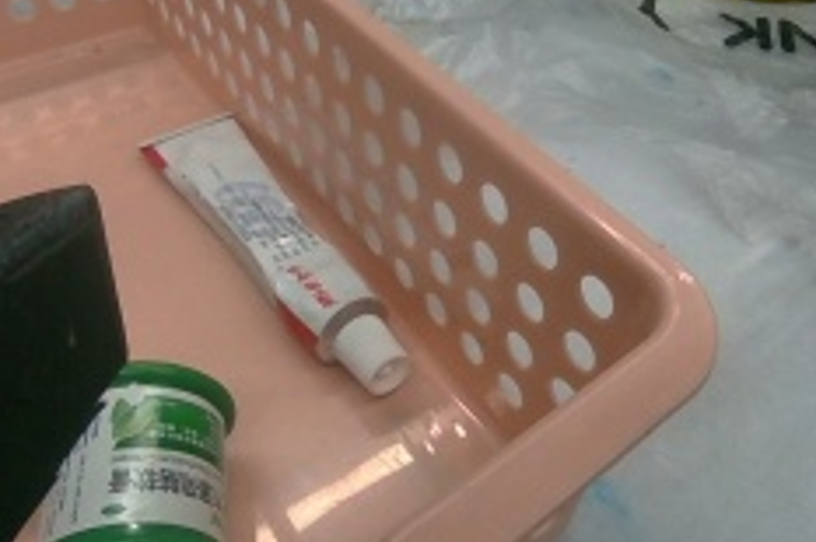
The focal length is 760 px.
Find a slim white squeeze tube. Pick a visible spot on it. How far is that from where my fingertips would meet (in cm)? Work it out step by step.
Where the fingertips would meet: pixel (493, 226), depth ≈ 10.8 cm
Slim white squeeze tube: pixel (204, 155), depth ≈ 24.6 cm
Ahead = object depth − fingertip depth = 24.6 − 10.8 = 13.8 cm
Right of the fingertips ≈ -8.7 cm
Down from the fingertips ≈ -2.9 cm
Straight-line distance = √(ahead² + right² + down²) = √(13.8² + (-8.7)² + (-2.9)²) = 16.6 cm
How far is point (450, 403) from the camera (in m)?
0.199
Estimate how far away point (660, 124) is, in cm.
28.8
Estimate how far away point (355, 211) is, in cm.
21.4
